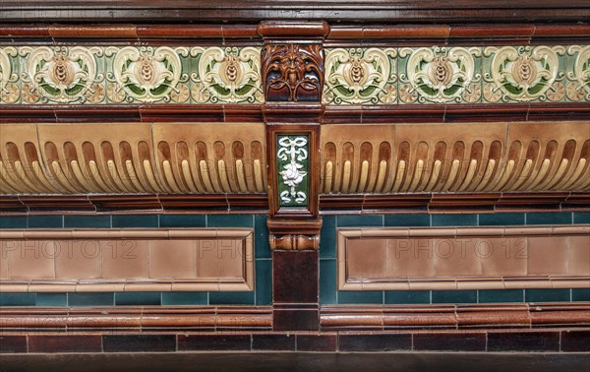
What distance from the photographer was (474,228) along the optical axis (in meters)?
2.19

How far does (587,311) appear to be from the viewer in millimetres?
2172

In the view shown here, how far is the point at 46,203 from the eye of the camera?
7.14 feet

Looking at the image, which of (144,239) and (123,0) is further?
(144,239)

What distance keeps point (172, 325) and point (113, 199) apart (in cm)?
60

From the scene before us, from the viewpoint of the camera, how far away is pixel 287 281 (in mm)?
2082

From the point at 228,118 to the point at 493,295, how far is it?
54.3 inches

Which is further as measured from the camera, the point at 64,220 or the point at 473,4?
the point at 64,220

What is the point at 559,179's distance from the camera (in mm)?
2066

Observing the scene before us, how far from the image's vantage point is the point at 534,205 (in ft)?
7.18

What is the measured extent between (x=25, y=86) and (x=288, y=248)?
1.20 meters

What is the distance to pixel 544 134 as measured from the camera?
196 cm

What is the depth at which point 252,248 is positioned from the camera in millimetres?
2186

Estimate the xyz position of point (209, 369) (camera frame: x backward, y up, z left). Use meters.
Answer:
(-2.02, -0.74, 0.34)

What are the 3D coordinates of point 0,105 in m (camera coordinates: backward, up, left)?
(-1.91, 0.31, 1.13)

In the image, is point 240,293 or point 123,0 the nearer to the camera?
point 123,0

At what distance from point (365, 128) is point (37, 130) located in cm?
128

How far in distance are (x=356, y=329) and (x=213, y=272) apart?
0.67m

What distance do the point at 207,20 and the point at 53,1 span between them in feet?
1.85

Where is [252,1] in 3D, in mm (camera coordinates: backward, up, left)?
(-1822, 672, 156)

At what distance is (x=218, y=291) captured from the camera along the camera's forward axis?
2.19 metres
